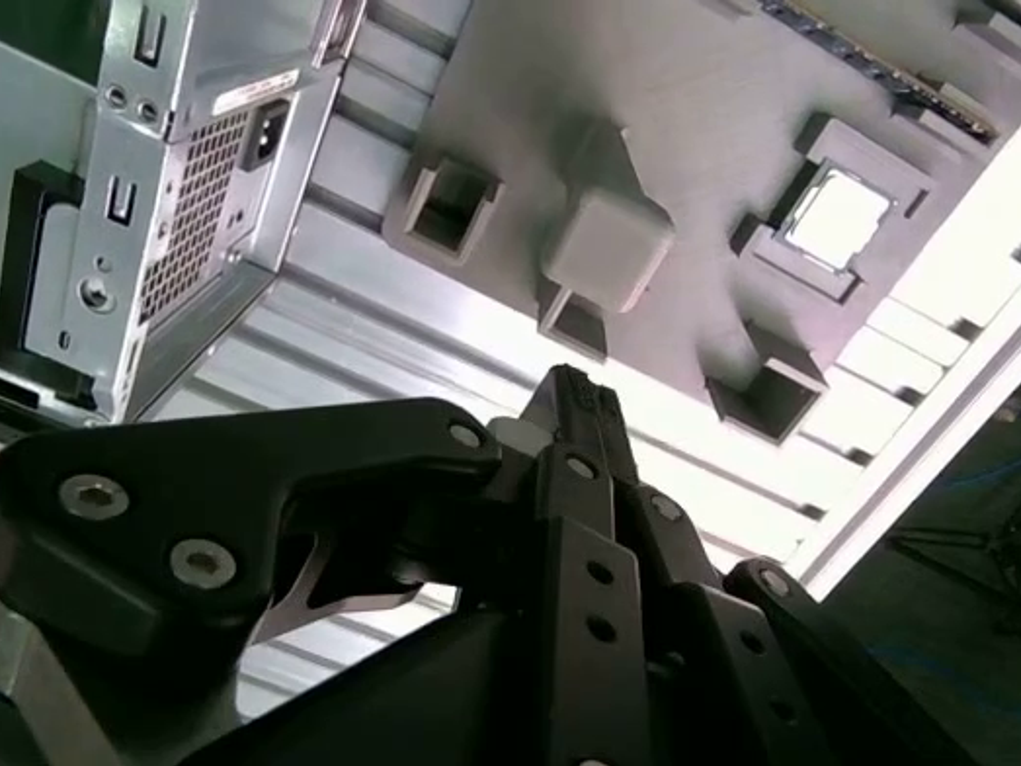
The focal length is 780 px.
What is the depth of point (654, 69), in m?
0.31
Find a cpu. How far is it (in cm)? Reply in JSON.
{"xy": [844, 215], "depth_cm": 32.1}
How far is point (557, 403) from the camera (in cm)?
15.0
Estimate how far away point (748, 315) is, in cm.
36.0
